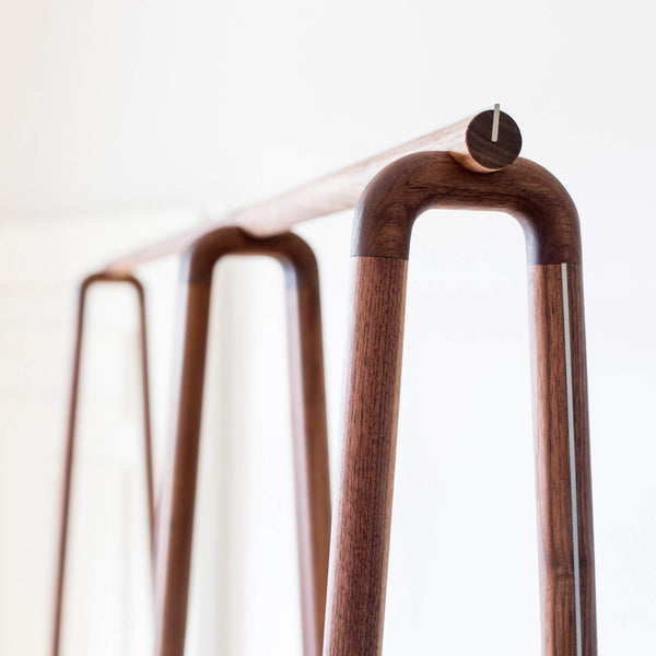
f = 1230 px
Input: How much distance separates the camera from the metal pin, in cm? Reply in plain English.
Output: From the lens, the metal pin is about 72.2 cm away.
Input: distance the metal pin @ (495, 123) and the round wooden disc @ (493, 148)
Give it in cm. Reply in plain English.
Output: The Euclidean distance from the metal pin @ (495, 123) to the round wooden disc @ (493, 148) measures 1.5 cm.
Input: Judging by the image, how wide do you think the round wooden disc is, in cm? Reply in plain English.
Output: For the round wooden disc, the width is 3.5 cm.
